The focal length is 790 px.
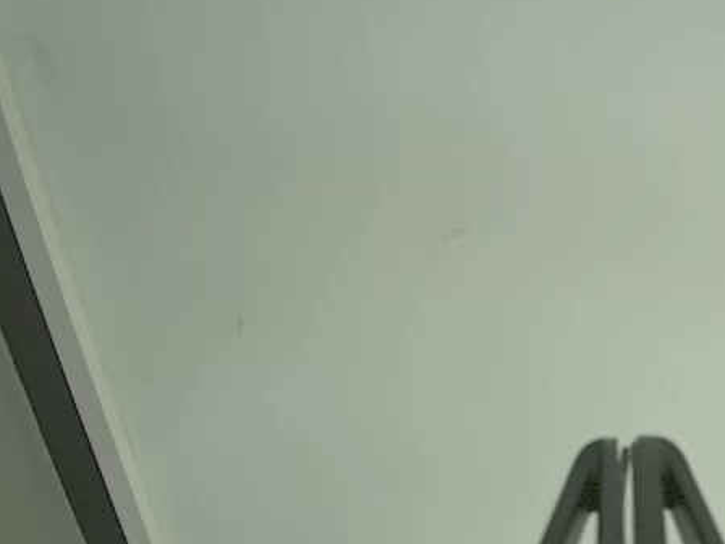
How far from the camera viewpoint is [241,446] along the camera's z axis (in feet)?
2.43

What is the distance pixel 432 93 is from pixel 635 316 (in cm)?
22.0

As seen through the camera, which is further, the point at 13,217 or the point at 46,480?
the point at 46,480

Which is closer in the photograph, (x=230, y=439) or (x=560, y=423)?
(x=560, y=423)

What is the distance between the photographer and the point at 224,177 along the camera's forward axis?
25.69 inches

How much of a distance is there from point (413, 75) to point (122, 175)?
0.773 ft

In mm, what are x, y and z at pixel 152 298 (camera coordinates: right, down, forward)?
(-160, 25, 708)

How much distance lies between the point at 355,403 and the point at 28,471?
0.942ft

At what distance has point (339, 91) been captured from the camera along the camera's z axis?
23.76 inches

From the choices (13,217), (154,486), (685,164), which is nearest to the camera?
(685,164)

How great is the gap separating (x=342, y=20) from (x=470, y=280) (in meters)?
0.20

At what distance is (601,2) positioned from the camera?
53.1 centimetres

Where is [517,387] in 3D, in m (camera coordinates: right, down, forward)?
(0.123, 0.093, 0.645)

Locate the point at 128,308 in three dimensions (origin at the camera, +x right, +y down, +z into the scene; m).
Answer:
(-0.180, 0.033, 0.718)

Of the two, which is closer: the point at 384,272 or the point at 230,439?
the point at 384,272

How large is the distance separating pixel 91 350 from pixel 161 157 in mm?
184

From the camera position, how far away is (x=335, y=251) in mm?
648

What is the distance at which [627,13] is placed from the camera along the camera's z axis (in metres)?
0.53

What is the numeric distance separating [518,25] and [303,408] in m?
0.36

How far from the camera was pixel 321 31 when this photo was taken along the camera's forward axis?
0.59 metres

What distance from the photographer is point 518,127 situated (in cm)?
57.4

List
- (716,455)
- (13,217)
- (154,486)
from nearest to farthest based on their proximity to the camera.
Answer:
1. (716,455)
2. (13,217)
3. (154,486)

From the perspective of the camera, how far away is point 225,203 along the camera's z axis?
0.66m
